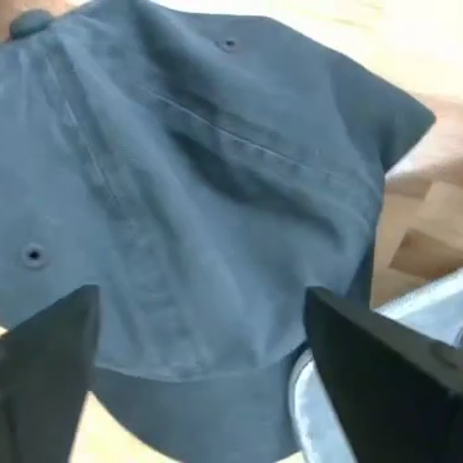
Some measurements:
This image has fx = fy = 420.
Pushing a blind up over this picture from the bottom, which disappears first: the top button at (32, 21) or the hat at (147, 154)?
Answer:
The hat
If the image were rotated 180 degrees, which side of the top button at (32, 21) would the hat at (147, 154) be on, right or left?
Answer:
Left
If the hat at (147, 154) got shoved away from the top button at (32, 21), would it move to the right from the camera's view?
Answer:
Yes
